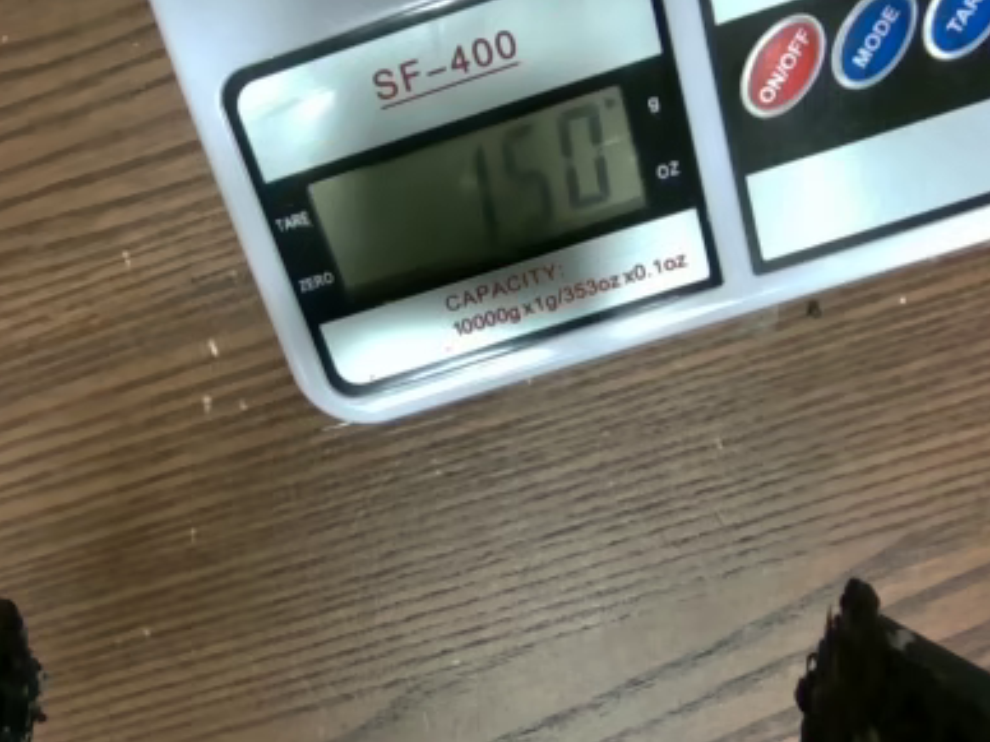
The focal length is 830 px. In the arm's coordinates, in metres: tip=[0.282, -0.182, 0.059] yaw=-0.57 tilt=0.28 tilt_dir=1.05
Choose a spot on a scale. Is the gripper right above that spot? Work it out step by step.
Scale: at (593, 121)
Spot straight below the gripper: (441, 469)
Gap right in the picture ~ 0.024 m
Gap up in the picture ~ 0.064 m
Picture right, in the arm's axes = (cos(yaw), sin(yaw)) = (cos(-0.57), sin(-0.57)) = (0.842, -0.540)
Picture up, in the arm's axes = (-sin(yaw), cos(yaw)) = (0.540, 0.842)
Move = gap right * picture right + gap up * picture up = 0.024 * (0.842, -0.540) + 0.064 * (0.540, 0.842) = (0.055, 0.041) m
Target = tip + move = (0.282, -0.182) + (0.055, 0.041) = (0.337, -0.141) m
Length of the move = sqrt(0.055**2 + 0.041**2) = 0.069 m
Lined up (within 0.02 m)? 0.069 >= 0.02, so no
